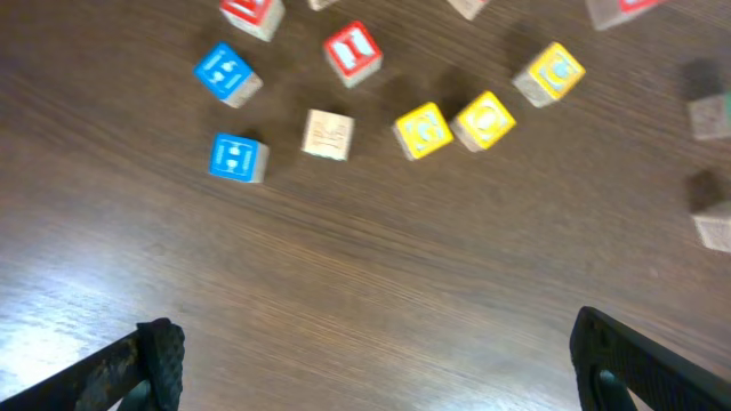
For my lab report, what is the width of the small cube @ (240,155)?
3.7 cm.

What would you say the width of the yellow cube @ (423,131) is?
3.5 cm.

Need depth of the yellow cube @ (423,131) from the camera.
26.3 cm.

